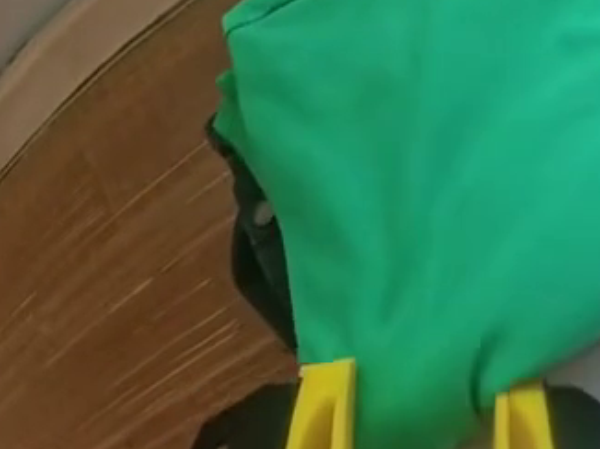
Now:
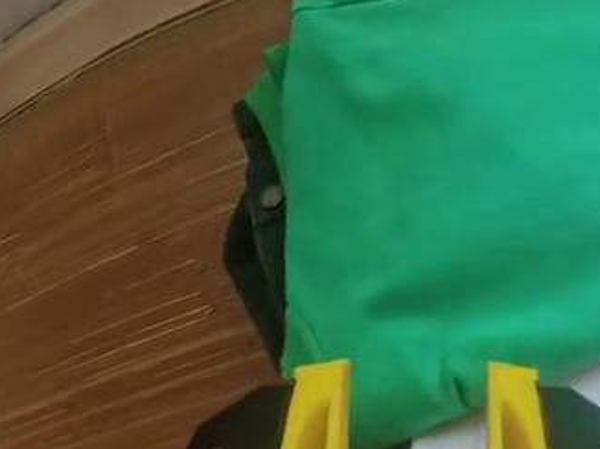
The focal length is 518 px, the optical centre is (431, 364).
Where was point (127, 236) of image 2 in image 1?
[141, 269]
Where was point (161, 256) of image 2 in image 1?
[178, 282]
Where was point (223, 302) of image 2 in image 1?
[247, 317]
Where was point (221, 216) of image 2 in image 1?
[224, 231]
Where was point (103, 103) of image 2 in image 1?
[84, 145]
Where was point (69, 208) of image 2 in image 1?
[78, 256]
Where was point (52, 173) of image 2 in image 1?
[53, 226]
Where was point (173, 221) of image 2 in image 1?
[181, 244]
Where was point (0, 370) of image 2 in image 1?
[54, 425]
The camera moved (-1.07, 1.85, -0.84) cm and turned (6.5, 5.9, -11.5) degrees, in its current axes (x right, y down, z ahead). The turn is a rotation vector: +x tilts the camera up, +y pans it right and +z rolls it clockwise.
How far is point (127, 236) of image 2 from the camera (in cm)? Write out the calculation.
Match in image 1: (141, 269)
Lens distortion: too large to triangulate
Depth by eye ≈ 35.5 cm
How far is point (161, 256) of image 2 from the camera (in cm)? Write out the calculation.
Match in image 1: (178, 282)
Lens distortion: too large to triangulate
Depth by eye ≈ 35.3 cm
